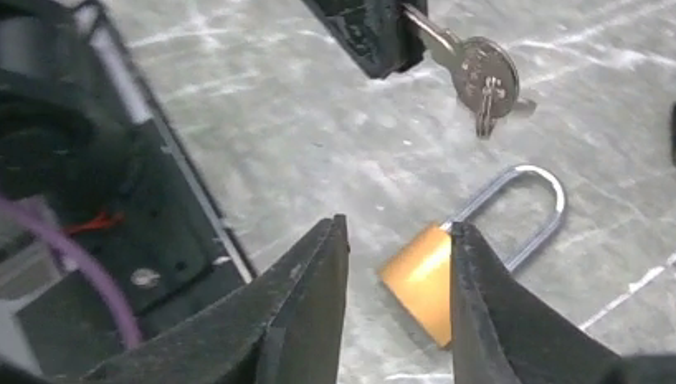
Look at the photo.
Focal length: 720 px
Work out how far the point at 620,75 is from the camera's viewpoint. 43cm
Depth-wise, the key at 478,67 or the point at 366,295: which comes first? the key at 478,67
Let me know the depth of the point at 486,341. 8cm
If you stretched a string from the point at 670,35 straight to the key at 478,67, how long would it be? 33cm
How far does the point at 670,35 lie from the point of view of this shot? 43cm
